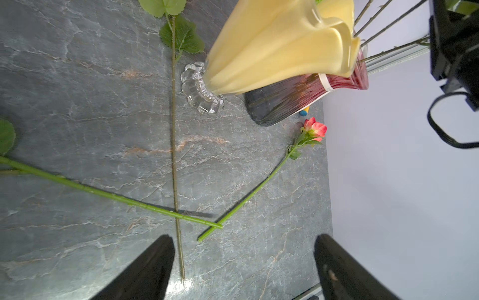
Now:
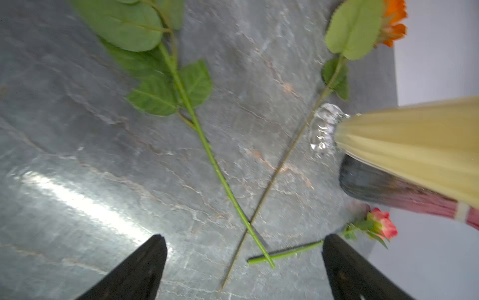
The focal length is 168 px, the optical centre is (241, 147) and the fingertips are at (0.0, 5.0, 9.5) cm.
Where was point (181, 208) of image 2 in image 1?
[75, 248]
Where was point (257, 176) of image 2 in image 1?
[154, 168]
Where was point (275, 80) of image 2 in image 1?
[107, 75]
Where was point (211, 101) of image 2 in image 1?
[31, 136]
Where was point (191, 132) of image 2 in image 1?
[26, 178]
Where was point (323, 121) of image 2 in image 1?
[195, 81]
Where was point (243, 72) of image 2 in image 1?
[55, 88]
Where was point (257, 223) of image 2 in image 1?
[185, 204]
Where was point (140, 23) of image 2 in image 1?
out of view
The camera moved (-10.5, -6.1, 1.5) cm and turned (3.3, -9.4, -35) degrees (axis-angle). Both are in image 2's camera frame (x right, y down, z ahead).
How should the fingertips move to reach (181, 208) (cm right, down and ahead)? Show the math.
Match in image 1: (75, 248)
Lens distortion: small
Without the rotation = (75, 248) rotated by (-3.3, 9.4, 35) degrees = (94, 152)
Shift in x = 94 − 181 = -87 px
Pixels from centre = 94 − 241 = -147 px
Depth = (focal length × move right − pixels from centre × move ahead) / shift = (168 × (-10.5) − (-147) × 1.5) / (-87) = (-1764 − (-220.5)) / (-87) = -1543.5 / (-87) = 17.7 cm
Right of the camera ≈ -6.3 cm
Down from the camera ≈ 6.0 cm
From the fingertips = (right, down, depth) − fingertips = (-6.3, 6.0, 17.7) − (0.0, 5.0, 9.5) = (-6.3, 1.0, 8.2) cm
Between the fingers? no
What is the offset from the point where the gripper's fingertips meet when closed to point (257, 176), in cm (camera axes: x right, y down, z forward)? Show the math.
Match in image 1: (154, 168)
Lens distortion: small
Without the rotation = (154, 168) rotated by (-3.3, 9.4, 35) degrees = (186, 133)
Shift in x = 186 − 257 = -71 px
Pixels from centre = 186 − 241 = -55 px
Depth = (focal length × move right − pixels from centre × move ahead) / shift = (168 × (-10.5) − (-55) × 1.5) / (-71) = (-1764 − (-82.5)) / (-71) = -1681.5 / (-71) = 23.7 cm
Right of the camera ≈ 2.3 cm
Down from the camera ≈ 3.8 cm
From the fingertips = (right, down, depth) − fingertips = (2.3, 3.8, 23.7) − (0.0, 5.0, 9.5) = (2.3, -1.2, 14.2) cm
Between the fingers? no
